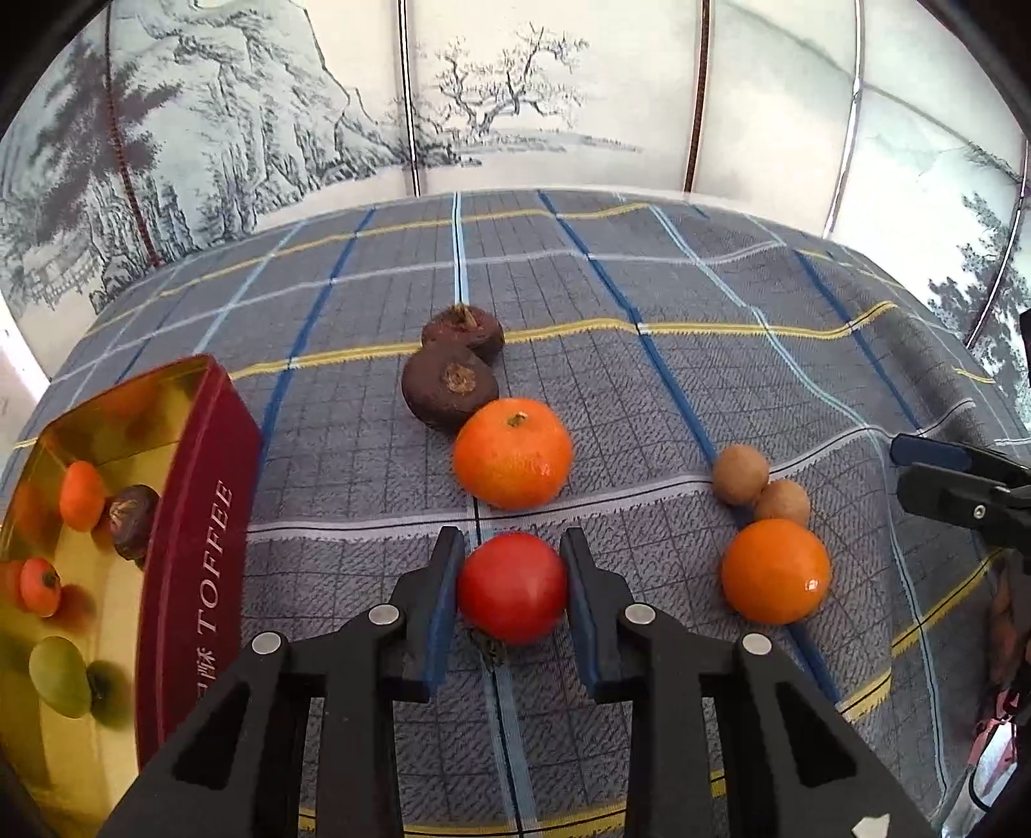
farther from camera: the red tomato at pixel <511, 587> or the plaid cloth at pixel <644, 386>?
The plaid cloth, I'd say.

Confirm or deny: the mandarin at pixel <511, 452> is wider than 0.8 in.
Yes

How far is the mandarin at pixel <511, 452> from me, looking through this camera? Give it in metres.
That's 0.124 m.

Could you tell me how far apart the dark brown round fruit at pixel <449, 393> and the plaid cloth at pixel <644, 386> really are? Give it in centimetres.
About 9.6 cm.

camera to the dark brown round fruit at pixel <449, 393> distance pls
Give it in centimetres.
Depth: 15.3 cm.

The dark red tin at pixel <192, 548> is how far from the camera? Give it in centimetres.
The dark red tin at pixel <192, 548> sits about 9.5 cm away.

